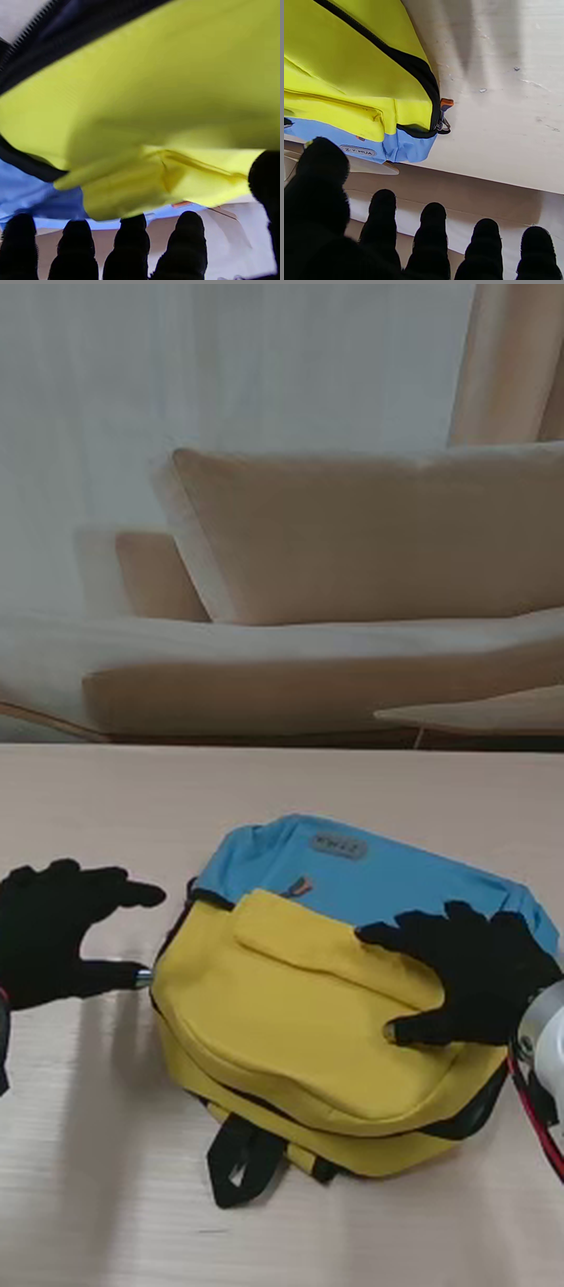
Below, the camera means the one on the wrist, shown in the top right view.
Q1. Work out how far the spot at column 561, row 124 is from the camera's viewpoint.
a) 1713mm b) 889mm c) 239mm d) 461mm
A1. c)

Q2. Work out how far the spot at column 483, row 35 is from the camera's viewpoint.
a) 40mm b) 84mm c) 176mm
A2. c)

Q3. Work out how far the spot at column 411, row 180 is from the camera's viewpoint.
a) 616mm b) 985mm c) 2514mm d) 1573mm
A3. a)

